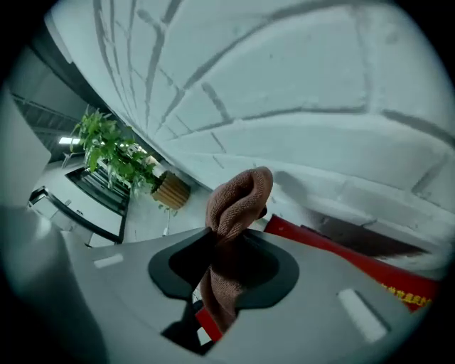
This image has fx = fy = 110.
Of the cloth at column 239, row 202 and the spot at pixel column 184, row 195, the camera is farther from the spot at pixel column 184, row 195.
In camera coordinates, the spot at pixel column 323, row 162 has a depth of 7.7 centimetres.
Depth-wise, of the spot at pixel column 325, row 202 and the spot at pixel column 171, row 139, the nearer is the spot at pixel column 325, row 202.
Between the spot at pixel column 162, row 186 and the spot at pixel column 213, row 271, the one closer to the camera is the spot at pixel column 213, row 271.
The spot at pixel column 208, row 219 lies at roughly 10.2 centimetres from the camera.
